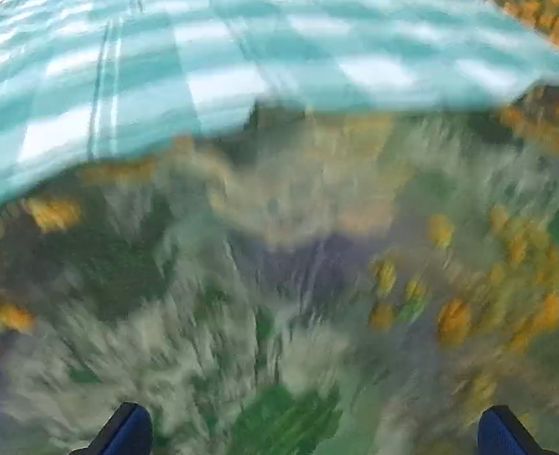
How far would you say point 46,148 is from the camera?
0.317 metres

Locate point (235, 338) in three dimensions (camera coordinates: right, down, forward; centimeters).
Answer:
(-1.5, 3.7, 13.2)

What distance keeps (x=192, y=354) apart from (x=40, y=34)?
72.1 centimetres

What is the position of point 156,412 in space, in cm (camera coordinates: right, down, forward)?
(-4.2, 5.9, 11.7)

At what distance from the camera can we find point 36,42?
0.537 metres

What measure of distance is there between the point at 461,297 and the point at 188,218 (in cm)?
11.6

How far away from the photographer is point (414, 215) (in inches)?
6.68

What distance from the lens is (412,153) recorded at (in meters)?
0.199

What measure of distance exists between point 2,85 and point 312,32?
1.392 feet

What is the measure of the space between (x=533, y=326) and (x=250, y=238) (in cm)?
11.9

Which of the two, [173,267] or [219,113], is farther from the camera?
[219,113]

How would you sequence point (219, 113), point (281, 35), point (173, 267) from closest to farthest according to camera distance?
1. point (173, 267)
2. point (219, 113)
3. point (281, 35)

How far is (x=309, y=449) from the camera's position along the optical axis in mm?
107

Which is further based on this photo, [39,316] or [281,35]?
[281,35]

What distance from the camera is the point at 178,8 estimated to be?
577mm

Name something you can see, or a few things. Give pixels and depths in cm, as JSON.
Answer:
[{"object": "teal-and-white checked bedsheet", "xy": [200, 35], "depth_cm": 47.7}]

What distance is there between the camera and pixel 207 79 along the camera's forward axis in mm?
386

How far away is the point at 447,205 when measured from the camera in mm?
174
